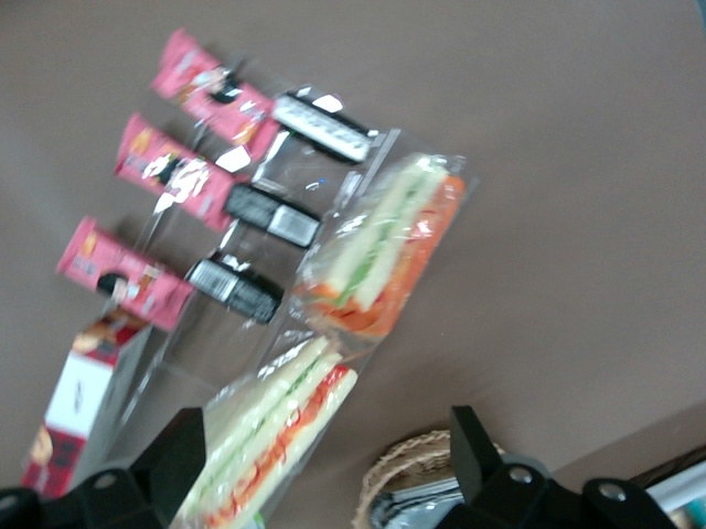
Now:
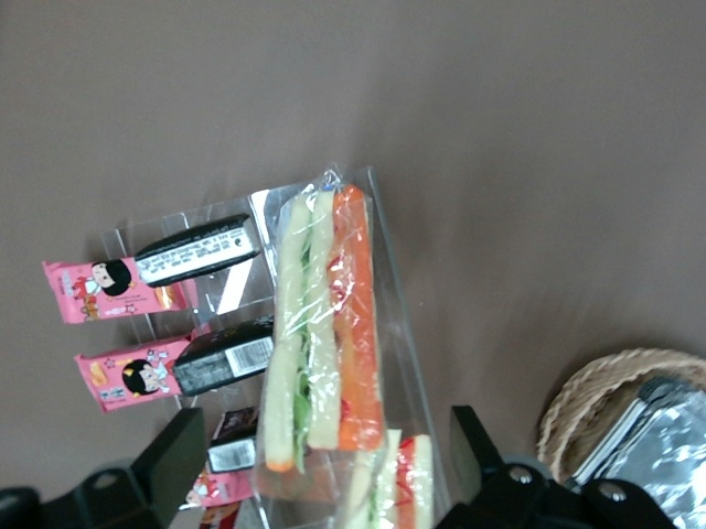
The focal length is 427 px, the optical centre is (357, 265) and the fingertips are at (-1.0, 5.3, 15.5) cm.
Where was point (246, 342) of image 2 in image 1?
[300, 214]
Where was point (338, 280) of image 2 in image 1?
[422, 223]
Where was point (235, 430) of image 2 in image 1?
[226, 265]
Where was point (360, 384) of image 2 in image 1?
[397, 292]
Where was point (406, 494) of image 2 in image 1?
[319, 398]
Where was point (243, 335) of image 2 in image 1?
[301, 208]
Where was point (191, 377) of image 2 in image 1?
[239, 204]
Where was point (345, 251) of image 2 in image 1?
[437, 212]
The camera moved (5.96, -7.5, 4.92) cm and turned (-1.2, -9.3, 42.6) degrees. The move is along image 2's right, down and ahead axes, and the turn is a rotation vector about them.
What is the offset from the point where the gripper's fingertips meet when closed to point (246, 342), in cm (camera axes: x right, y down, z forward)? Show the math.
Same point in image 1: (300, 214)
Lens distortion: small
With the camera's turn undone = (300, 214) rotated by (1.2, 9.3, -42.6) degrees = (341, 233)
Disparity in y = 233 − 342 = -109 px
Pixels from centre = 233 − 265 = -32 px
Depth = (focal length × move down − pixels from centre × move ahead) / disparity = (427 × (-7.5) − (-32) × 4.92) / (-109) = (-3202.5 − (-157.44)) / (-109) = -3045.06 / (-109) = 27.9 cm
Right of the camera = (x − centre x) × depth / focal length = (246 − 357) × 27.9 / 427 = -7.3 cm
Down from the camera = (y − centre y) × depth / focal length = (342 − 265) × 27.9 / 427 = 5.0 cm
Offset = (right, down, depth) − fingertips = (-7.3, 5.0, 27.9) − (-1.0, 5.3, 15.5) = (-6.3, -0.3, 12.4) cm
Between the fingers? no
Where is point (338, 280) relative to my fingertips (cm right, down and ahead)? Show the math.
Same point in image 1: (422, 223)
Lens distortion: small
With the camera's turn undone = (422, 223) rotated by (1.2, 9.3, -42.6) degrees = (438, 154)
Disparity in y = 154 − 280 = -126 px
Pixels from centre = 154 − 265 = -111 px
Depth = (focal length × move down − pixels from centre × move ahead) / disparity = (427 × (-7.5) − (-111) × 4.92) / (-126) = (-3202.5 − (-546.12)) / (-126) = -2656.38 / (-126) = 21.1 cm
Right of the camera = (x − centre x) × depth / focal length = (338 − 357) × 21.1 / 427 = -0.9 cm
Down from the camera = (y − centre y) × depth / focal length = (280 − 265) × 21.1 / 427 = 0.7 cm
Offset = (right, down, depth) − fingertips = (-0.9, 0.7, 21.1) − (-1.0, 5.3, 15.5) = (0.1, -4.6, 5.6) cm
Between the fingers? no
